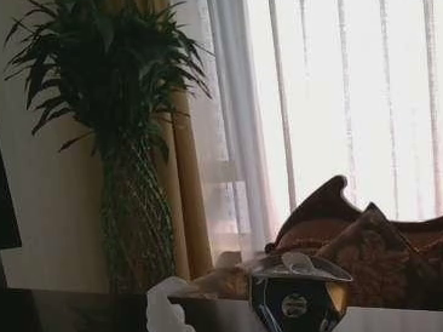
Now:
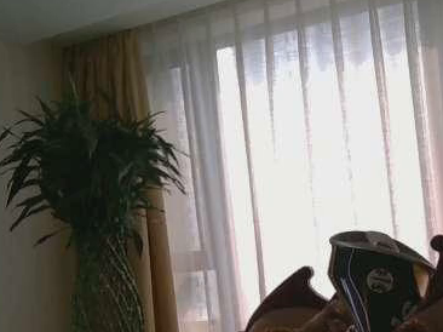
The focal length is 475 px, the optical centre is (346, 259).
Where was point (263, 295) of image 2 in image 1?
[293, 205]
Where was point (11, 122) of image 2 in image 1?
[21, 14]
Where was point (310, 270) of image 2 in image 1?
[343, 180]
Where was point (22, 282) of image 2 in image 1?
[52, 190]
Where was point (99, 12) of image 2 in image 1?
out of view
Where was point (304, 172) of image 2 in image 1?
[337, 74]
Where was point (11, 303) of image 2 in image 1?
[43, 211]
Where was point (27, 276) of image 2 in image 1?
[56, 184]
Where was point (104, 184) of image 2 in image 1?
[125, 84]
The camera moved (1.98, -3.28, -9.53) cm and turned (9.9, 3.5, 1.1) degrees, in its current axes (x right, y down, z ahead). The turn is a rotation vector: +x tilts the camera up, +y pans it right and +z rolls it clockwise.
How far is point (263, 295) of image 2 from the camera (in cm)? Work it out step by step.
Match in image 1: (293, 205)
Lens distortion: small
Without the rotation = (293, 205) rotated by (-9.9, -3.5, -1.1) degrees = (263, 289)
Shift in y = 289 - 295 = -6 px, too small to triangulate
Depth by eye ≈ 262.4 cm
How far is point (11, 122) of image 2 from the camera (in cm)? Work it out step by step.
Match in image 1: (21, 14)
Lens distortion: too large to triangulate
Depth by eye ≈ 247.5 cm
